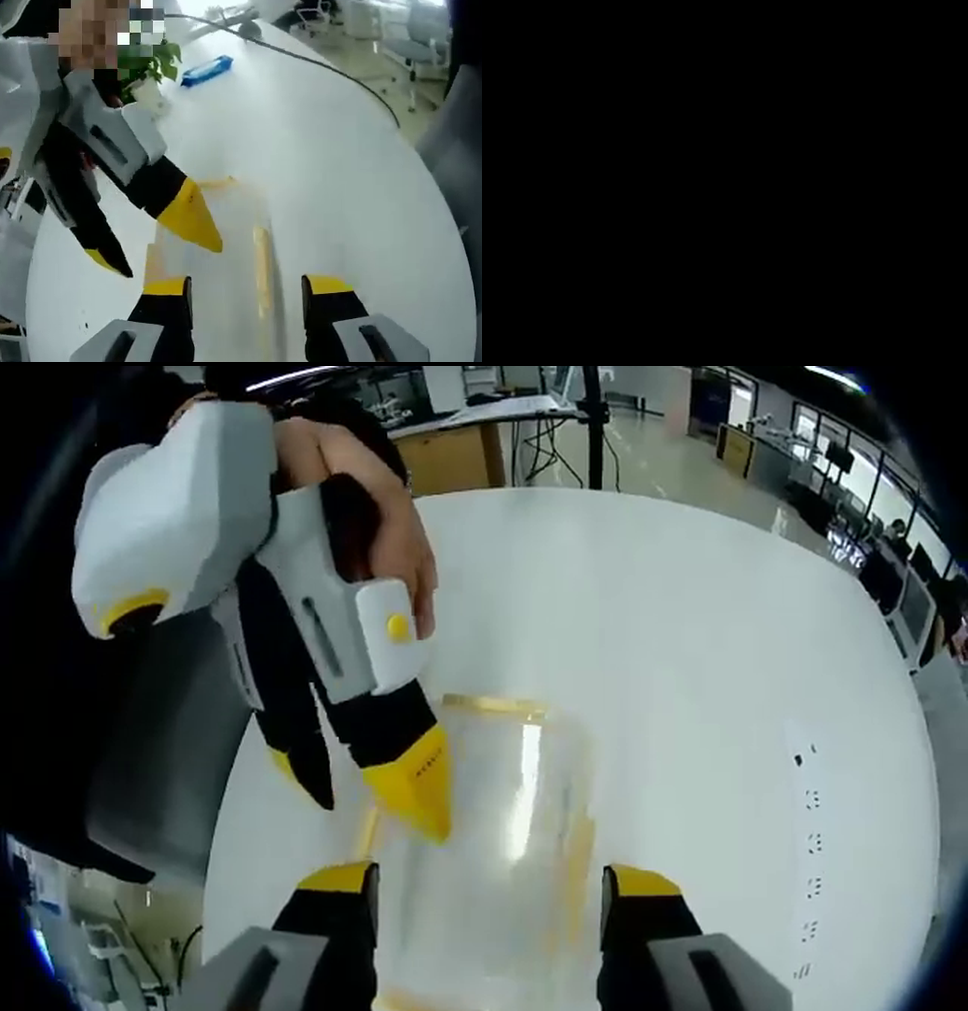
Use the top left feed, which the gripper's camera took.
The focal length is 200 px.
**What depth would a depth sensor at the camera report for the spot at <368, 242>?**
17.5 cm

**What depth would a depth sensor at the camera report for the spot at <286, 291>?**
17.6 cm

**What depth would a depth sensor at the camera report for the yellow latches at pixel <261, 268>?**
19.9 cm

**What depth would a depth sensor at the camera report for the big white worktop at pixel <343, 166>?**
23.9 cm

**What depth would a depth sensor at the camera report for the spot at <96, 161>?**
8.2 cm

**What depth would a depth sensor at the camera report for the spot at <198, 121>?**
41.5 cm

**Calculate the distance from the yellow latches at pixel <261, 268> to the spot at <286, 291>.**
3.8 cm

**Of the spot at <169, 206> and the spot at <358, 74>, which has the smaller depth?**
the spot at <169, 206>

